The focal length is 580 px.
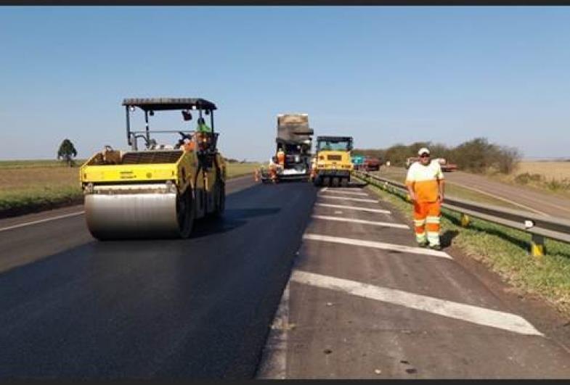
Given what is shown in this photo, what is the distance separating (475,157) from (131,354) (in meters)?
62.2

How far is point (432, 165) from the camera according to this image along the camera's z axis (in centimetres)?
980

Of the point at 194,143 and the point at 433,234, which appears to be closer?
the point at 433,234

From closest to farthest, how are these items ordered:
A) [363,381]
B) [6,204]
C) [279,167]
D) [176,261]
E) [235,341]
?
[363,381], [235,341], [176,261], [6,204], [279,167]

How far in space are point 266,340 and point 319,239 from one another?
5.87 metres

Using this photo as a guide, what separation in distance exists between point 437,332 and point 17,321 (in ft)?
13.0

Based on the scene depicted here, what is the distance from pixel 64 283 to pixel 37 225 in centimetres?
782

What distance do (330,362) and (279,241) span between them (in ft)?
20.4

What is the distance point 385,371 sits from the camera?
4.20 meters

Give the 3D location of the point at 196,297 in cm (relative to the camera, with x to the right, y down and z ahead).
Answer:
(-99, 117, 650)

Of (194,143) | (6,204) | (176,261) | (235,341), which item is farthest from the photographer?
(6,204)

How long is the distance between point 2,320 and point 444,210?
1068cm

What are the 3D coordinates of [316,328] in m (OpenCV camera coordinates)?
(0.29, 1.23, 5.27)

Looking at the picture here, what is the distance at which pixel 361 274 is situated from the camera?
7.62 meters

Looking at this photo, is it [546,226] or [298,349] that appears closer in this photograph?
[298,349]

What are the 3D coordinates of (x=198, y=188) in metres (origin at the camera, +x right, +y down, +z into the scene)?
(-1.80, -0.08, 12.15)

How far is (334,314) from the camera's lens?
226 inches

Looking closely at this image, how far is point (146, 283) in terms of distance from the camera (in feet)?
23.9

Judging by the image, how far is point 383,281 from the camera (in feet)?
23.5

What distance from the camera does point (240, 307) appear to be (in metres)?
6.02

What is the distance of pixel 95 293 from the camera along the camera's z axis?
6766mm

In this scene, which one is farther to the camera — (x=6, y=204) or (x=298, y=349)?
(x=6, y=204)

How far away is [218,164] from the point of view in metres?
14.4
